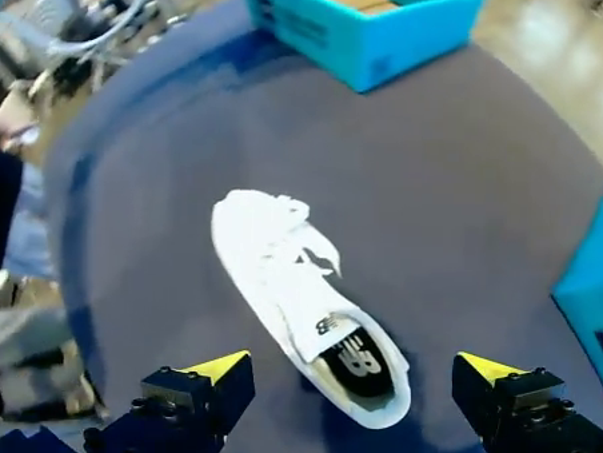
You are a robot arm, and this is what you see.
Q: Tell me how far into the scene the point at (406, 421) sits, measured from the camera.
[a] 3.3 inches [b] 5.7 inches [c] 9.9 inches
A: c
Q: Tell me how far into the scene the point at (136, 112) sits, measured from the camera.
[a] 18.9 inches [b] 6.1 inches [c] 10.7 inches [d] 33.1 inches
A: a
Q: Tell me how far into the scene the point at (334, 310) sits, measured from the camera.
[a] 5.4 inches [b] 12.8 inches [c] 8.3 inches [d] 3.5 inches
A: c
